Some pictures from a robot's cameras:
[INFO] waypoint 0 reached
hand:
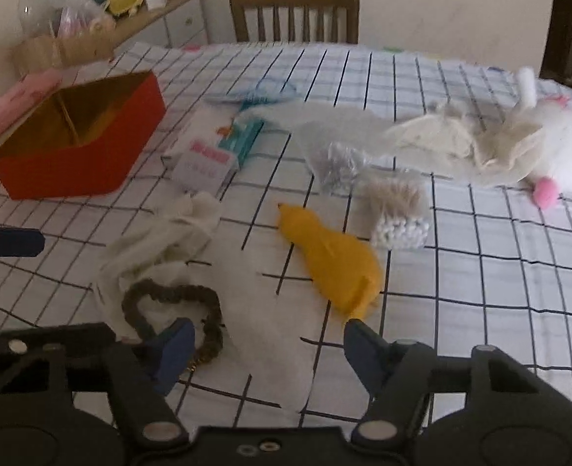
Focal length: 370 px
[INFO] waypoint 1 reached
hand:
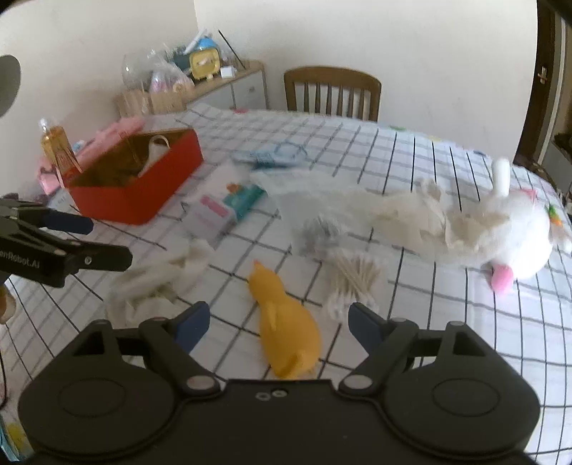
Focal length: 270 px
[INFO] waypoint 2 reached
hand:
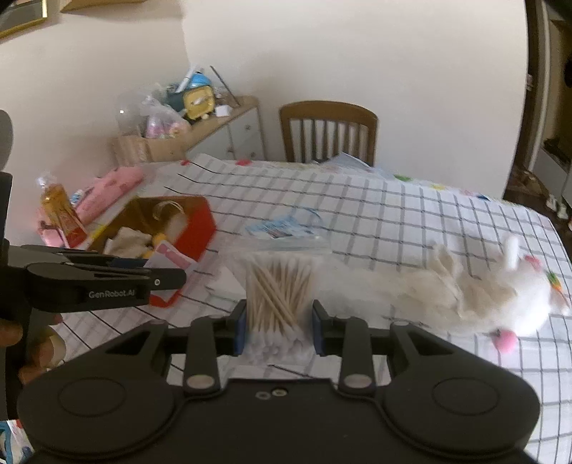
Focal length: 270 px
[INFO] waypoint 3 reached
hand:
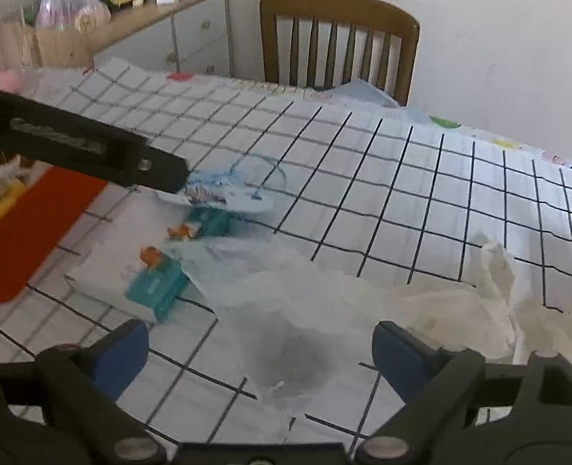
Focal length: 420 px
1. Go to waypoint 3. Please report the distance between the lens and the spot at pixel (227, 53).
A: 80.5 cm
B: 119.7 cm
B: 119.7 cm
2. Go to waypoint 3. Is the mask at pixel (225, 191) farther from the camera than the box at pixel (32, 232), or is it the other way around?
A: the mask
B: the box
A: the mask
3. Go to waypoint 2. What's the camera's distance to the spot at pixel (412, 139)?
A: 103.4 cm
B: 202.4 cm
A: 103.4 cm
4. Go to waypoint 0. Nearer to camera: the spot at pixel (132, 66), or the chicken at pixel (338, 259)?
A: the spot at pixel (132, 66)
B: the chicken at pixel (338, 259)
B: the chicken at pixel (338, 259)
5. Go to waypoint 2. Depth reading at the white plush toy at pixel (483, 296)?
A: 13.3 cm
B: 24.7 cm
B: 24.7 cm
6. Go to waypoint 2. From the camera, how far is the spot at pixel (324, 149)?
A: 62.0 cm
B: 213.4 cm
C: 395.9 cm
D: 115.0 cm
D: 115.0 cm
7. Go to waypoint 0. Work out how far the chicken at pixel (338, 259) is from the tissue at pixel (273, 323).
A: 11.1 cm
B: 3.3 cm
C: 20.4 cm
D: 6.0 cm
D: 6.0 cm
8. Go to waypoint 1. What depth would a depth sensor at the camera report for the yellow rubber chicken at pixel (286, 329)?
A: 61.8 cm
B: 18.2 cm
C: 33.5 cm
B: 18.2 cm
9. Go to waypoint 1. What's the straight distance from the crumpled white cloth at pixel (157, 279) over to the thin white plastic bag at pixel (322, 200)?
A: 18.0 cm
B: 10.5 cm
A: 18.0 cm
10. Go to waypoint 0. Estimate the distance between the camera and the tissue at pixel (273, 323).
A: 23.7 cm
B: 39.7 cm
A: 23.7 cm
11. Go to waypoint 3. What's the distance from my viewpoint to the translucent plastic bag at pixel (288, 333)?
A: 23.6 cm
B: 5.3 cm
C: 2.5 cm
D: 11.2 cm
A: 23.6 cm
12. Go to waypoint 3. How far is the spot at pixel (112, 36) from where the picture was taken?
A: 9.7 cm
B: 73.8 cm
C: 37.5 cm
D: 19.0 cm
B: 73.8 cm
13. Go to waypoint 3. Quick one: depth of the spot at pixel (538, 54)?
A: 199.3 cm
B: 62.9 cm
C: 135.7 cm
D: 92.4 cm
D: 92.4 cm
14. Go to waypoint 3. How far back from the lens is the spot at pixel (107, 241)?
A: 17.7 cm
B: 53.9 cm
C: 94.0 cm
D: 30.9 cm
D: 30.9 cm
